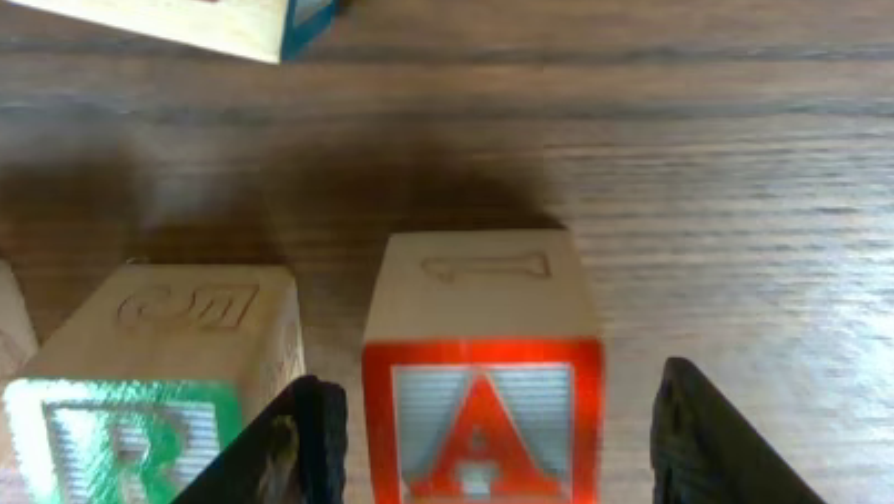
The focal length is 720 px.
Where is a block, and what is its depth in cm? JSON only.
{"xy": [484, 376], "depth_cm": 9.0}
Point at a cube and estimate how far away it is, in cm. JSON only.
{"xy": [158, 369], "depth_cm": 9.2}
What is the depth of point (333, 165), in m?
0.113
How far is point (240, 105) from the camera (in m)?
0.110
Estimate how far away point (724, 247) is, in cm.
11.6
